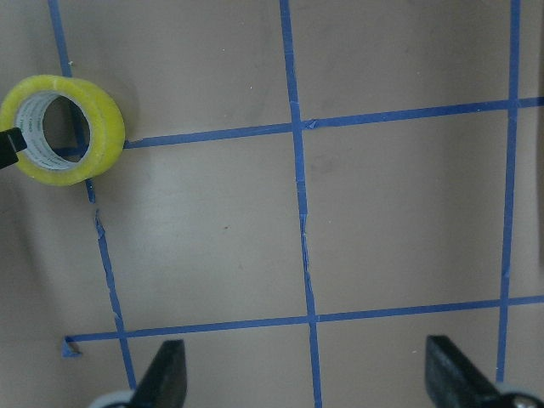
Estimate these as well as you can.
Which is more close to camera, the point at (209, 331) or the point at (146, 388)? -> the point at (146, 388)
